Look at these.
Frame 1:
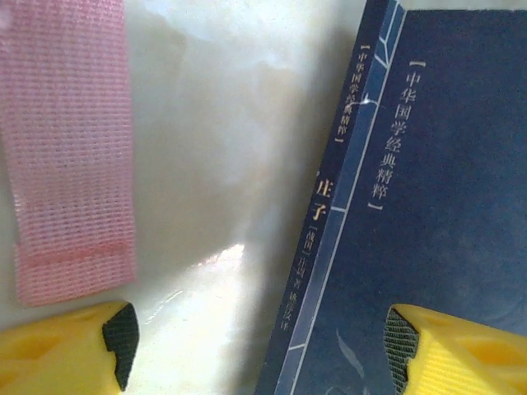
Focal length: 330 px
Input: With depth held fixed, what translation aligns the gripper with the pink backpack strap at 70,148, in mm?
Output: left: 45 mm; up: 49 mm
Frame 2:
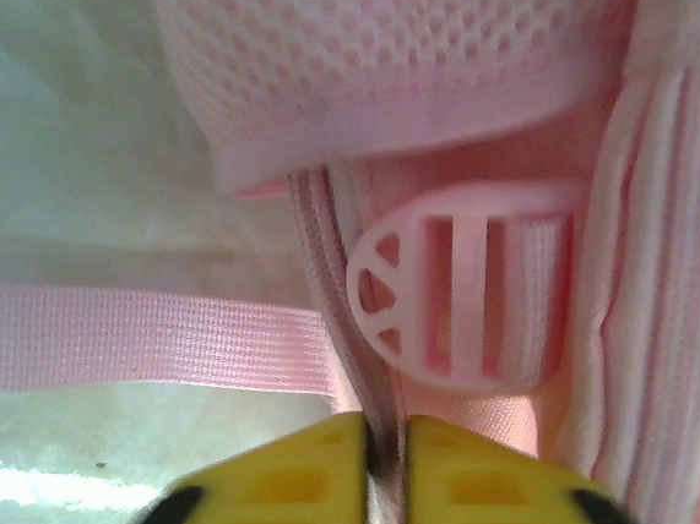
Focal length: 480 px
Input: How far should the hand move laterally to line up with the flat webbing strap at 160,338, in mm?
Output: left: 63 mm
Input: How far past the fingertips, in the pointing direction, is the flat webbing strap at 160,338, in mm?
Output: 41 mm
